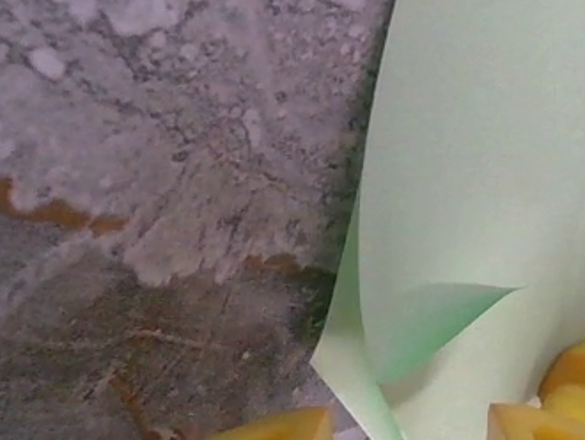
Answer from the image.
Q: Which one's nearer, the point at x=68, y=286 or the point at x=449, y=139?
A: point at x=68, y=286
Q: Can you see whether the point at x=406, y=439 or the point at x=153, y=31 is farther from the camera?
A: point at x=406, y=439
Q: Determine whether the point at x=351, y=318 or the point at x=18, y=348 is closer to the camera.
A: point at x=18, y=348
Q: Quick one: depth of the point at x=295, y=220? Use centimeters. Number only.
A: 8.5
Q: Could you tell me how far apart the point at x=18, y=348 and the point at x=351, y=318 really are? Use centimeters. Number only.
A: 4.5
